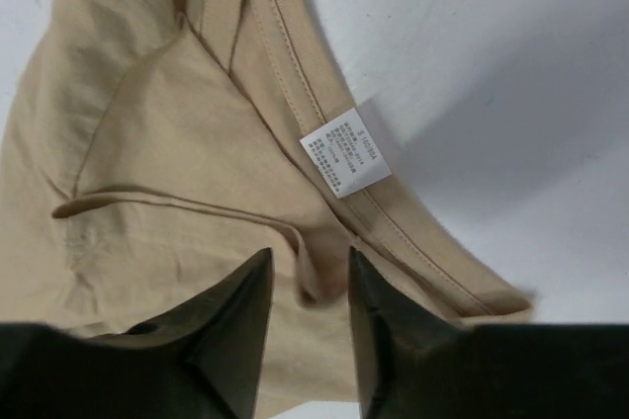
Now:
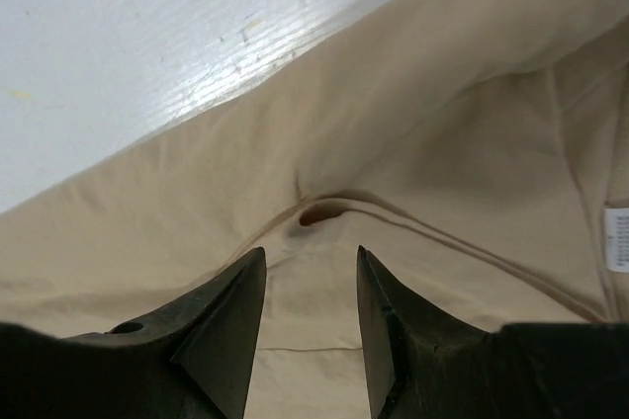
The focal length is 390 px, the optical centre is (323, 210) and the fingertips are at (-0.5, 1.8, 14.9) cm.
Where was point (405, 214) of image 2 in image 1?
[165, 194]
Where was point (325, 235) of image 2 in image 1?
[103, 227]
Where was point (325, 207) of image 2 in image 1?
[88, 201]
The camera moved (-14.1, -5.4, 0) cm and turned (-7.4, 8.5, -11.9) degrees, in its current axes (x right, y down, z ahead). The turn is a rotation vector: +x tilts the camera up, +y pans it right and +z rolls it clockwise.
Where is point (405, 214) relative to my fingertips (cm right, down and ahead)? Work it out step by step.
Same point in image 1: (165, 194)
Lens distortion: small
With the camera's turn undone = (165, 194) rotated by (7.4, -8.5, 11.9) degrees = (102, 98)
Shift in x = 102 - 405 = -303 px
Pixels from centre = 102 - 323 = -221 px
Depth = (focal length * move right - pixels from centre * move ahead) / shift = (390 * (-14.1) - (-221) * 0) / (-303) = (-5499 - 0) / (-303) = -5499 / (-303) = 18.1 cm
Right of the camera = (x - centre x) * depth / focal length = (405 - 323) * 18.1 / 390 = 3.8 cm
Down from the camera = (y - centre y) * depth / focal length = (214 - 210) * 18.1 / 390 = 0.2 cm
Offset = (right, down, depth) - fingertips = (3.8, 0.2, 18.1) - (-0.5, 1.8, 14.9) = (4.3, -1.6, 3.2) cm
Between the fingers? no
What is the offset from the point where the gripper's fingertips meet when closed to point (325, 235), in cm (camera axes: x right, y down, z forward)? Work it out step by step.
Same point in image 1: (103, 227)
Lens distortion: small
With the camera's turn undone = (103, 227) rotated by (7.4, -8.5, 11.9) degrees = (23, 118)
Shift in x = 23 - 325 = -302 px
Pixels from centre = 23 - 323 = -300 px
Depth = (focal length * move right - pixels from centre * move ahead) / shift = (390 * (-14.1) - (-300) * 0) / (-302) = (-5499 - 0) / (-302) = -5499 / (-302) = 18.2 cm
Right of the camera = (x - centre x) * depth / focal length = (325 - 323) * 18.2 / 390 = 0.1 cm
Down from the camera = (y - centre y) * depth / focal length = (235 - 210) * 18.2 / 390 = 1.2 cm
Offset = (right, down, depth) - fingertips = (0.1, 1.2, 18.2) - (-0.5, 1.8, 14.9) = (0.6, -0.6, 3.3) cm
Between the fingers? no
